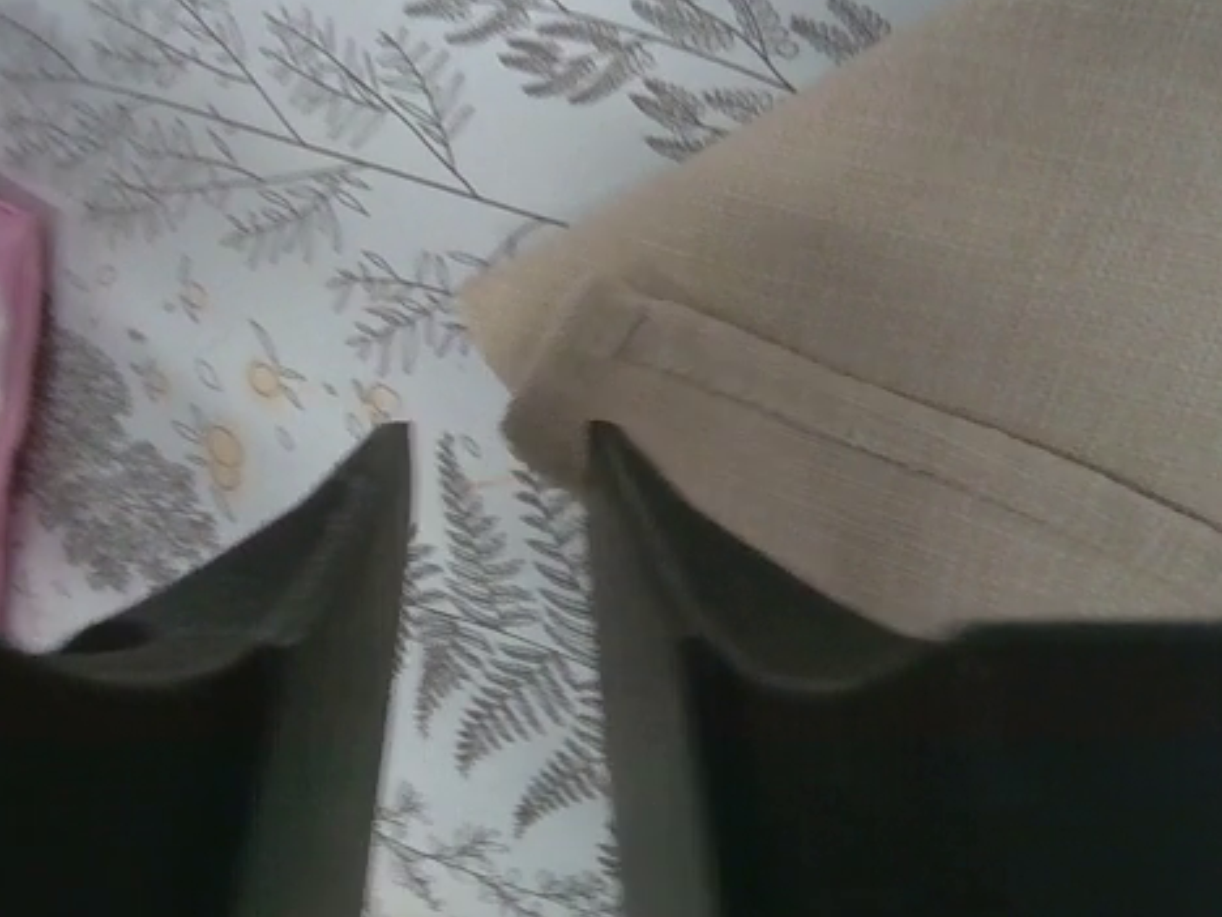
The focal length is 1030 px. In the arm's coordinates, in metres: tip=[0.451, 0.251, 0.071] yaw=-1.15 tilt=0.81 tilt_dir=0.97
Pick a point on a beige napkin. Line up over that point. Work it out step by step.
Beige napkin: pixel (980, 330)
Spot straight below the gripper: (564, 407)
Error right in the image: about 0.060 m
Error up in the image: about 0.016 m
Image right, in the arm's axes = (cos(yaw), sin(yaw)) = (cos(-1.15), sin(-1.15)) = (0.408, -0.913)
Image up, in the arm's axes = (-sin(yaw), cos(yaw)) = (0.913, 0.408)
Move = error right * image right + error up * image up = 0.060 * (0.408, -0.913) + 0.016 * (0.913, 0.408) = (0.039, -0.048) m
Target = tip + move = (0.451, 0.251) + (0.039, -0.048) = (0.490, 0.203) m
Distance to move = sqrt(0.039^2 + (-0.048)^2) = 0.062 m
Lined up to begin with (within 0.02 m)? 0.062 >= 0.02, so no
